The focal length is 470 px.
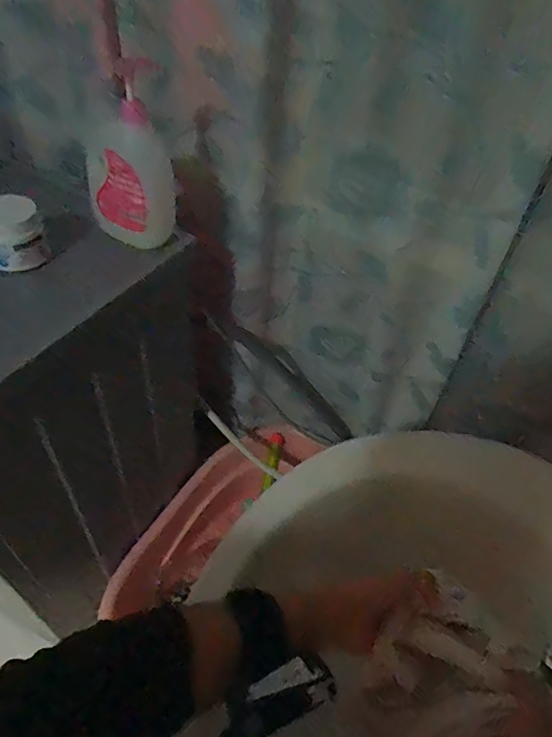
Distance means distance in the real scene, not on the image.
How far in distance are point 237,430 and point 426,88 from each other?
87.4cm

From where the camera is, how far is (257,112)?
80.6 centimetres

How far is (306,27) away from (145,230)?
35.5 centimetres

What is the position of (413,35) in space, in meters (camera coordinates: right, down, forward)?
(0.162, -0.392, 0.559)

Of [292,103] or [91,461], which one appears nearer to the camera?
[292,103]

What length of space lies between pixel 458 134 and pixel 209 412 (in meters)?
0.820

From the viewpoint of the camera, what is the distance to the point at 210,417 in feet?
3.975

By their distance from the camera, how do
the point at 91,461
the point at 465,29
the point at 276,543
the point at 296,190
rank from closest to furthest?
the point at 276,543 → the point at 465,29 → the point at 296,190 → the point at 91,461

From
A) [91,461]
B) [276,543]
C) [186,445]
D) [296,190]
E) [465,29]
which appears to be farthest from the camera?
[186,445]

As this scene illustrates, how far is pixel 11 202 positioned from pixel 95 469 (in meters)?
0.677

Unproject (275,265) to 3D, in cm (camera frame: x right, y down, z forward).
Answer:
(-0.1, -20.9, 96.6)

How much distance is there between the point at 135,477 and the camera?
45.98 inches

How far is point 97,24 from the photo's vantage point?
606 mm

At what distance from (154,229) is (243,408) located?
60.6 centimetres

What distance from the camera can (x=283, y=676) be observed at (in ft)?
1.050

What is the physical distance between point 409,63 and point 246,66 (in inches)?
11.48

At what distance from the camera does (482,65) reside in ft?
1.914

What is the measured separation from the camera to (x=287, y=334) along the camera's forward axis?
3.556 ft

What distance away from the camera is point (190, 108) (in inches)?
30.63

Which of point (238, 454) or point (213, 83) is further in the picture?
point (238, 454)

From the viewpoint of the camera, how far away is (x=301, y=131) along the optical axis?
2.539 ft

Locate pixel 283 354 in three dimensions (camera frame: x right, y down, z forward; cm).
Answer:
(1.7, -3.3, 115.8)

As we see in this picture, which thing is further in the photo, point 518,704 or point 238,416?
point 238,416
